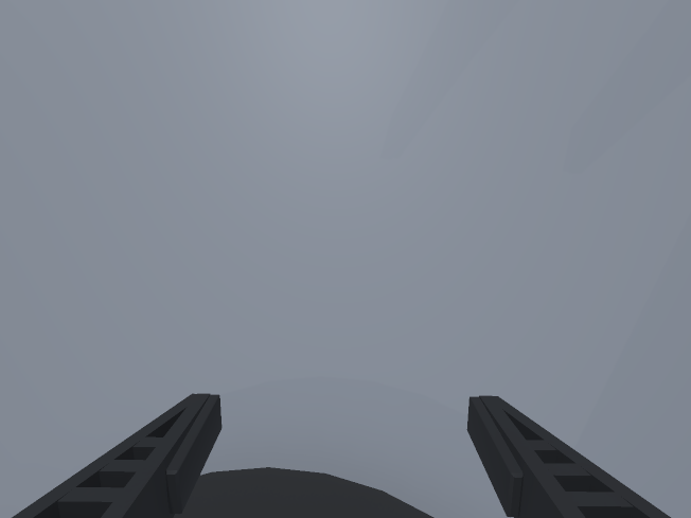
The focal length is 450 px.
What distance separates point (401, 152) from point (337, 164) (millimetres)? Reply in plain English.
Roughly 26 millimetres in a straight line.
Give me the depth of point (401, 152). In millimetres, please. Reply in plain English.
Close to 179 millimetres.
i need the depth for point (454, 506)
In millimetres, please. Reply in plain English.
142 millimetres, roughly.
